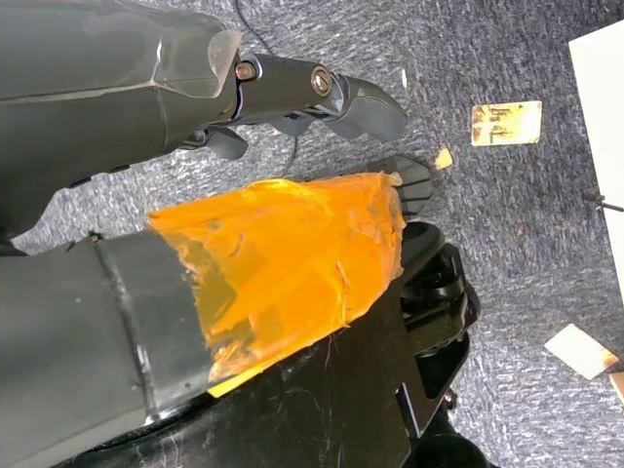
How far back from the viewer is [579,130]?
0.585 m

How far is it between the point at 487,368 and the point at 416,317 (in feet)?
1.856

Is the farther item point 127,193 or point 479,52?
point 127,193

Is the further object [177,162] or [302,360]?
[177,162]

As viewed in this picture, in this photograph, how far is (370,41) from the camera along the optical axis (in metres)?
0.620

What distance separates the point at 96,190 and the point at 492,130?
0.723m

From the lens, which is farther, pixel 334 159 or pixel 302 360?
pixel 334 159

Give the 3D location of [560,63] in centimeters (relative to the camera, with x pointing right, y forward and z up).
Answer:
(32.7, 56.7, 22.5)

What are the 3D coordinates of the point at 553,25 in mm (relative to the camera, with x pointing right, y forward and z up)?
(312, 557, 270)

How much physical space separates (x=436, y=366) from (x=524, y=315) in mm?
500

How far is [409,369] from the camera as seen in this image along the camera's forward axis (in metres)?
0.228

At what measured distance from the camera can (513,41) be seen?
0.573m

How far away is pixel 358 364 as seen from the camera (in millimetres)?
195

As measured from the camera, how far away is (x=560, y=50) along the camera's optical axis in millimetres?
563

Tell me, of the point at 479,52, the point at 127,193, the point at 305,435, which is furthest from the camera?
the point at 127,193

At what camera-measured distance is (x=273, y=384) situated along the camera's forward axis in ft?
0.529

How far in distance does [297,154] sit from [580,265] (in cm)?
46.2

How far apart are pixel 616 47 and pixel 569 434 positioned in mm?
617

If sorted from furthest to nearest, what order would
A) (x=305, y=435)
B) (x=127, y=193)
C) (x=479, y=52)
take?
(x=127, y=193) → (x=479, y=52) → (x=305, y=435)

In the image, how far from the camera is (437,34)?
1.950ft

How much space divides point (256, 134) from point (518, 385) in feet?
2.009

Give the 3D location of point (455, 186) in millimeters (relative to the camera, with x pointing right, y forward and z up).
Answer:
(217, 648, 72)

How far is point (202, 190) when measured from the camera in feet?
2.503
